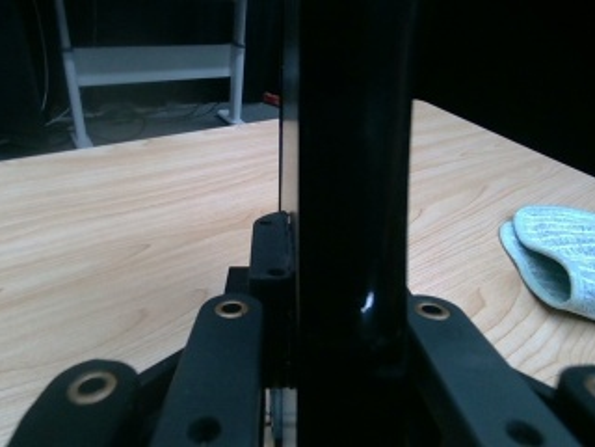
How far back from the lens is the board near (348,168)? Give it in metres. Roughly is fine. roughly 0.06 meters
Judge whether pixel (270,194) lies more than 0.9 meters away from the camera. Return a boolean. false
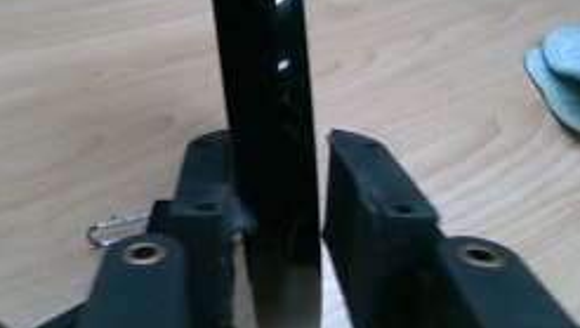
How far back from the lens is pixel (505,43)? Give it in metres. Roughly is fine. roughly 0.42 meters
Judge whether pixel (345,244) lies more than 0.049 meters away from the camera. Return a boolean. true
